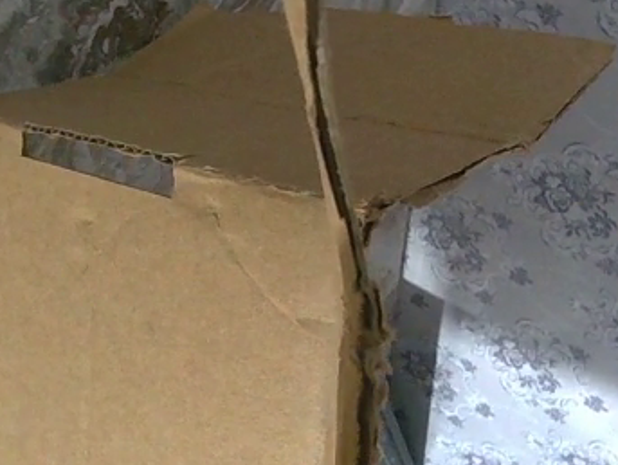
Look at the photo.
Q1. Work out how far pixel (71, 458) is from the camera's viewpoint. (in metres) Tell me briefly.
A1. I'd say 0.184 m.

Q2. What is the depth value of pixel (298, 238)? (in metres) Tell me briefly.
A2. Its depth is about 0.132 m.

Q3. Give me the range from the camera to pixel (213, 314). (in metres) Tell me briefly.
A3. It's 0.147 m away.

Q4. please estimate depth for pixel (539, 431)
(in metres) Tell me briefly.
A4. Approximately 0.443 m.

